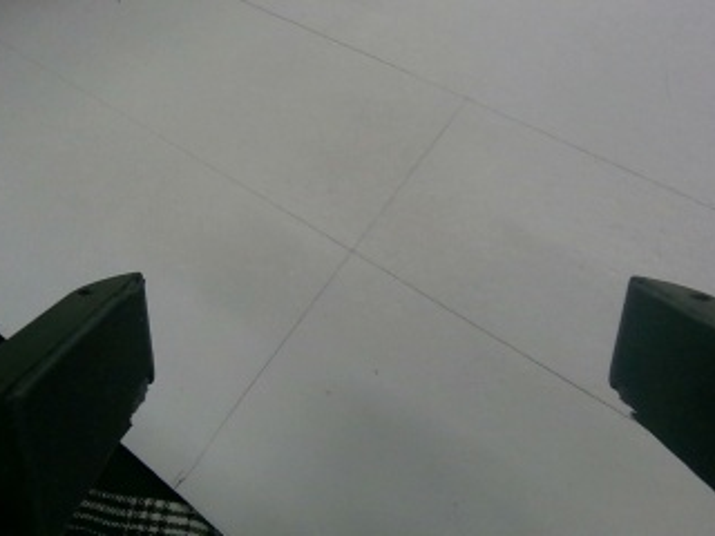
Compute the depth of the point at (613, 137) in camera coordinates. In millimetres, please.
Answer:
215 mm.
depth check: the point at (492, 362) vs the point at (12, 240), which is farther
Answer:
The point at (12, 240).
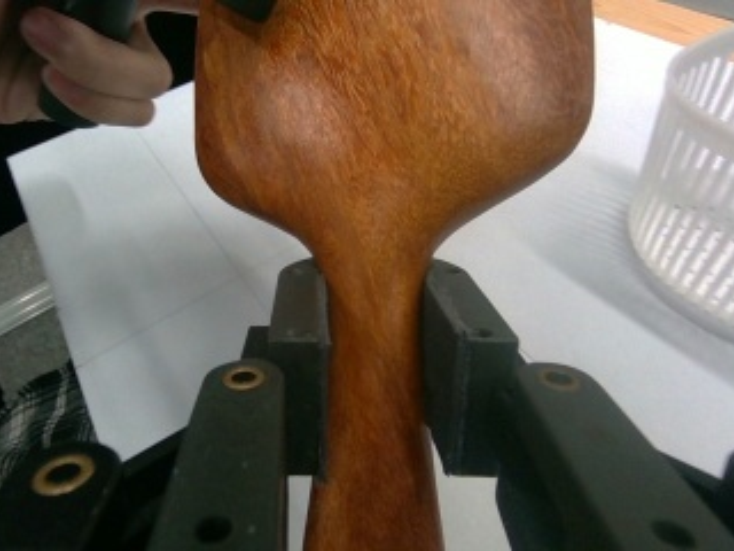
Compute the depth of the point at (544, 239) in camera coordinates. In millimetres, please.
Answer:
304 mm.
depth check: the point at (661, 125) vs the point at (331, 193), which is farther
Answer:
The point at (661, 125).
